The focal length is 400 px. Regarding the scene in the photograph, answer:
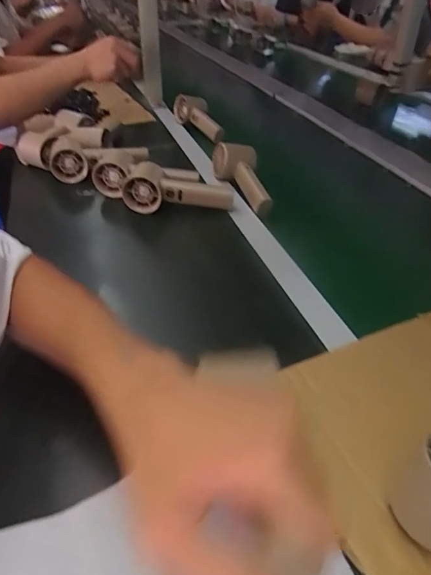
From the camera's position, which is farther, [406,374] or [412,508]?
[406,374]

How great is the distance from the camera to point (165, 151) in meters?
0.76

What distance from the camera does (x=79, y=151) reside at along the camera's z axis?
0.66m

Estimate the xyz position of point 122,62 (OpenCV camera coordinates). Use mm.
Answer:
(-189, -458, 820)

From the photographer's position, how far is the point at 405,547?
25.3cm

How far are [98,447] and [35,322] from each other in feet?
0.37

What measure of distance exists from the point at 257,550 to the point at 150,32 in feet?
3.31

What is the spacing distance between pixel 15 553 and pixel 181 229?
0.40 m

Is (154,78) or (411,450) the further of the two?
(154,78)

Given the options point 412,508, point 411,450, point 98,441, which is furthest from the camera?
point 98,441

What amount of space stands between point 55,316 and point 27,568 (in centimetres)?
16.1

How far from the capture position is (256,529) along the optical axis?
6.56 inches

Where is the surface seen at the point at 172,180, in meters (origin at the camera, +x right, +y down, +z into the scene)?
(-0.064, -0.157, 0.592)

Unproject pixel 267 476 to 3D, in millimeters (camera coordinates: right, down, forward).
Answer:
(23, 84, 177)

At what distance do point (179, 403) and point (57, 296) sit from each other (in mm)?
160

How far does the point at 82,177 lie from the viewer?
26.22 inches

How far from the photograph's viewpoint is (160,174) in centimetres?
60.1

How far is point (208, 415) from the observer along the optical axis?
0.21 metres

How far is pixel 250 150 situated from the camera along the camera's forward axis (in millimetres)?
654

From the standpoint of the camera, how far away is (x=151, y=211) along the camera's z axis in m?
0.59

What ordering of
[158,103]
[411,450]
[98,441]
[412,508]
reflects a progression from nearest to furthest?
[412,508] → [411,450] → [98,441] → [158,103]

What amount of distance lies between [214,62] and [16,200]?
45.90 inches

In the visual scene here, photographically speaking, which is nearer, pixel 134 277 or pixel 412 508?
pixel 412 508
